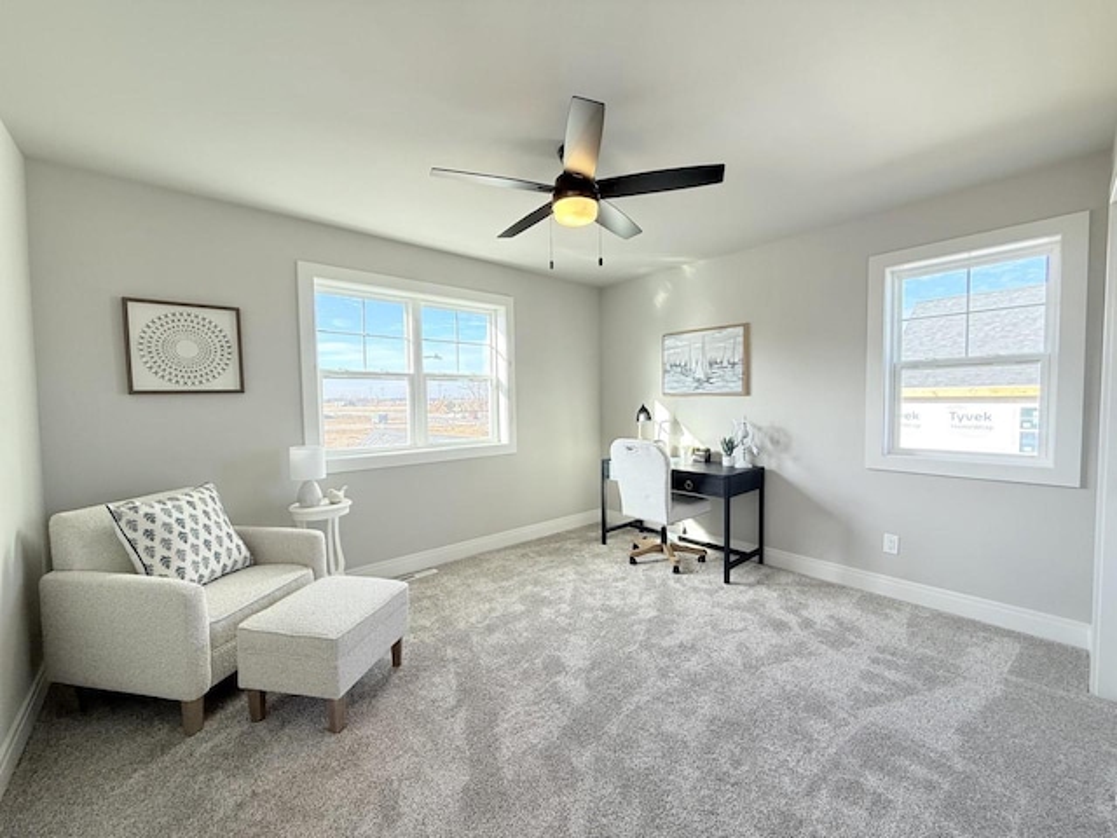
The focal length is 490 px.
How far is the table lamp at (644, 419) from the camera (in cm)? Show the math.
Endpoints: (642, 403), (646, 440)
True span ~ 33.9 cm
Span in pixels = sqrt((646 - 642)**2 + (440 - 403)**2) = 37 px
Distance = focal length * true span / span in pixels = 490 * 33.9 / 37 = 448.9 cm
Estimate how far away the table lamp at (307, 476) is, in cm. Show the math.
Endpoints: (306, 445), (309, 507)
True span ~ 36.6 cm
Span in pixels = sqrt((309 - 306)**2 + (507 - 445)**2) = 62 px
Distance = focal length * true span / span in pixels = 490 * 36.6 / 62 = 289.3 cm
